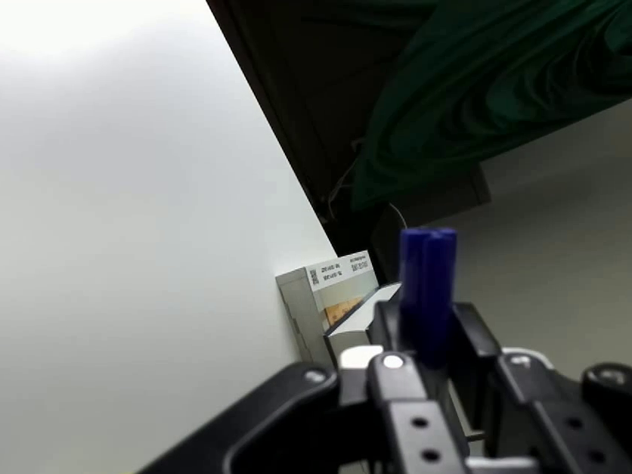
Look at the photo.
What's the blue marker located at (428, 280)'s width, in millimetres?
14 millimetres.
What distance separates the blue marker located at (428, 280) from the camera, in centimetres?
15 centimetres.
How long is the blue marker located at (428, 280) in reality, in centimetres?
4 centimetres.
